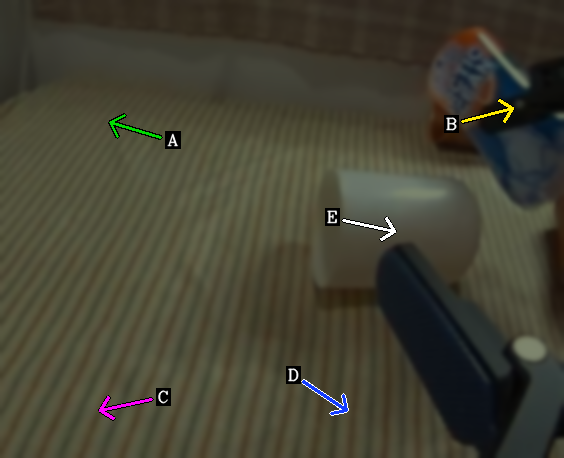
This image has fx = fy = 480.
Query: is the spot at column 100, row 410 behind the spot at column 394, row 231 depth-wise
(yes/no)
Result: no
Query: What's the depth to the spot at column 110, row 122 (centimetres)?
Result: 40.5 cm
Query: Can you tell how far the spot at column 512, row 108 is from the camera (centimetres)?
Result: 26.2 cm
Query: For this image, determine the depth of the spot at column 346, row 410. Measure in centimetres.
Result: 24.6 cm
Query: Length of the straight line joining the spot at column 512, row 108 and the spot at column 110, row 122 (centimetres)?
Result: 33.0 cm
